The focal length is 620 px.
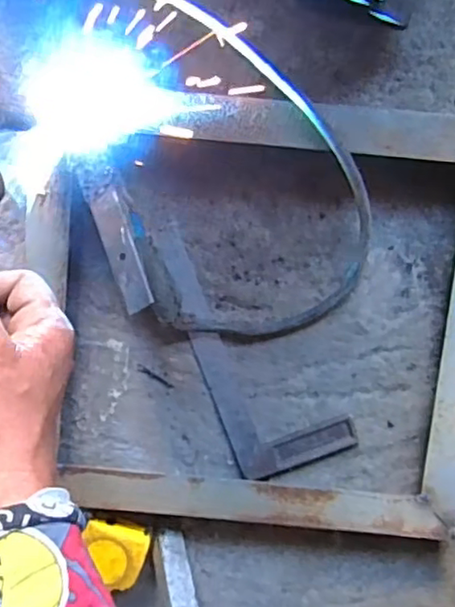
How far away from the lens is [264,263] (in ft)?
1.84

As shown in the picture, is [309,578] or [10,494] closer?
[10,494]

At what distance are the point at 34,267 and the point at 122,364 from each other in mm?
122

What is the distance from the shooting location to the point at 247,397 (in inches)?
22.85

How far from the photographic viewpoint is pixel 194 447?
59.3cm

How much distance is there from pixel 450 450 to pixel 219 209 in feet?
0.96

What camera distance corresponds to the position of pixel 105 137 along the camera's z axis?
1.650 feet

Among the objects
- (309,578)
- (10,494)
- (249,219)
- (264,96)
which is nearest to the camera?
(10,494)

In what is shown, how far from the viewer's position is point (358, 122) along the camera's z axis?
496mm

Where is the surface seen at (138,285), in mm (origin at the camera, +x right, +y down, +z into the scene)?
(-65, -14, 459)

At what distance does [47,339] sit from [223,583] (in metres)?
0.39

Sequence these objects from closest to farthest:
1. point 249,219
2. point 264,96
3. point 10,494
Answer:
point 10,494, point 264,96, point 249,219

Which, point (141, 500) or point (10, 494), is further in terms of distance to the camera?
point (141, 500)

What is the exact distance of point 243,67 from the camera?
18.91 inches

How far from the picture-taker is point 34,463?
12.19 inches

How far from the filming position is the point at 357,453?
59.3cm

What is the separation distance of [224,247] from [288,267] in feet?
0.20

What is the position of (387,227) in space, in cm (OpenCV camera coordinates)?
(14.2, -6.7, 54.7)

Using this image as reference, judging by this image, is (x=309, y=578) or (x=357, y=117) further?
(x=309, y=578)

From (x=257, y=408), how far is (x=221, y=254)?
0.481ft

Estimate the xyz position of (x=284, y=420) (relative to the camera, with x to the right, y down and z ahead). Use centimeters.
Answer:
(5.4, 10.8, 58.7)

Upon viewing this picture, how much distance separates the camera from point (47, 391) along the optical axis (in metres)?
0.33

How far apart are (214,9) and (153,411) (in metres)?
0.36
